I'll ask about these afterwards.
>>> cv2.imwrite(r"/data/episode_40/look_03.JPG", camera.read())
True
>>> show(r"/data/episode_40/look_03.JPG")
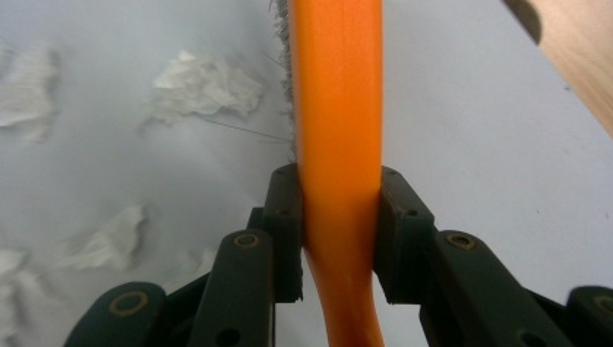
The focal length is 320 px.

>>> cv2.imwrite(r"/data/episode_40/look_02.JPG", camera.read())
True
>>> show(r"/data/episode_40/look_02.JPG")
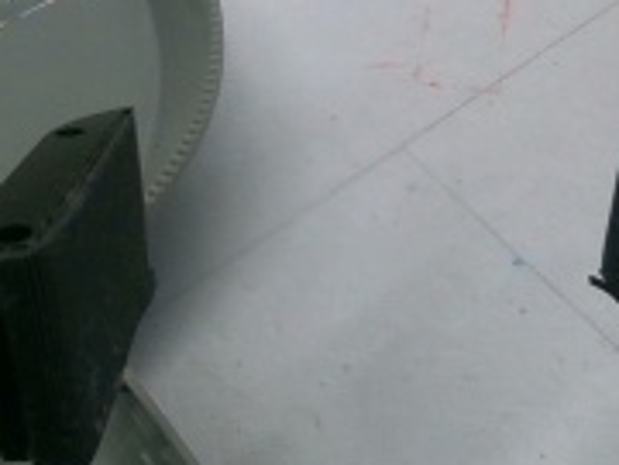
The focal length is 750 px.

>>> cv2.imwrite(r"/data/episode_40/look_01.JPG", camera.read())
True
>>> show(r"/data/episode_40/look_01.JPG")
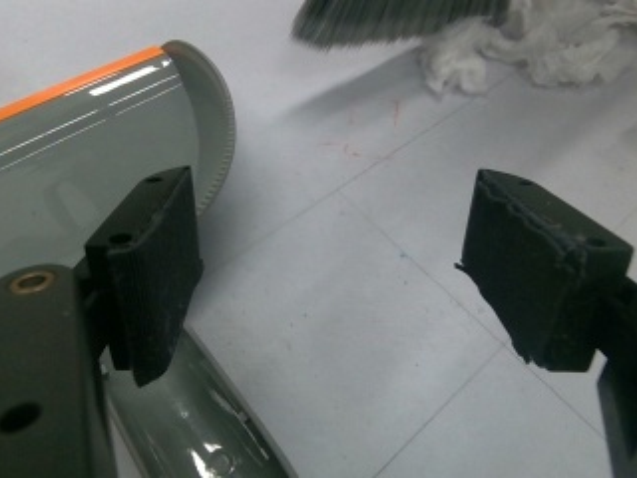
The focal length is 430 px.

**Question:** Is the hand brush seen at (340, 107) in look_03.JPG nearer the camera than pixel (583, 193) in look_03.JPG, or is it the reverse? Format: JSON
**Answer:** {"answer": "hand brush seen at (340, 107) in look_03.JPG"}

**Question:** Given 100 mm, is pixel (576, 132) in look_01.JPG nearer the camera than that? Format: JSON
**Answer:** {"answer": false}

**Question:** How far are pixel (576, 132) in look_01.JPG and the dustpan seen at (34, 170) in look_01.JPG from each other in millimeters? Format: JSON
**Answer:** {"answer_mm": 262}

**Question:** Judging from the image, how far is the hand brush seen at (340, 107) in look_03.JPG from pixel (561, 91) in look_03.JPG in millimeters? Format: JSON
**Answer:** {"answer_mm": 190}

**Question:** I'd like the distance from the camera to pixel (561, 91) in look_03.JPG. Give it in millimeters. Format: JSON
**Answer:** {"answer_mm": 195}

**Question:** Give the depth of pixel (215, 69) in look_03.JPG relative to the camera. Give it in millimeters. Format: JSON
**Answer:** {"answer_mm": 166}

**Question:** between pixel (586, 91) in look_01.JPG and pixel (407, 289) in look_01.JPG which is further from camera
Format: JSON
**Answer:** {"answer": "pixel (586, 91) in look_01.JPG"}

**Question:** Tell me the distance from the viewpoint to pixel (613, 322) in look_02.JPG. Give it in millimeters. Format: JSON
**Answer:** {"answer_mm": 163}

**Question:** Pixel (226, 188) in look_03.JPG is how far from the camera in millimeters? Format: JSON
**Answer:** {"answer_mm": 163}

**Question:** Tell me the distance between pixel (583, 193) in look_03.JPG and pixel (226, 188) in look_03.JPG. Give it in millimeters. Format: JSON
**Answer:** {"answer_mm": 212}

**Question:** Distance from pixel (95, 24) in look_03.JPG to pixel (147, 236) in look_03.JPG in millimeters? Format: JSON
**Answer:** {"answer_mm": 111}

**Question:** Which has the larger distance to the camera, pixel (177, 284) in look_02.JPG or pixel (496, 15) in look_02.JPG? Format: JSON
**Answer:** {"answer": "pixel (496, 15) in look_02.JPG"}

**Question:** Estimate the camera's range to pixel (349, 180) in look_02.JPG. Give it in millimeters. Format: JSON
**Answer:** {"answer_mm": 186}

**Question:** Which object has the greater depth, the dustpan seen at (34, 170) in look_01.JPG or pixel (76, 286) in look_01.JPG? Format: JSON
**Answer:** {"answer": "dustpan seen at (34, 170) in look_01.JPG"}

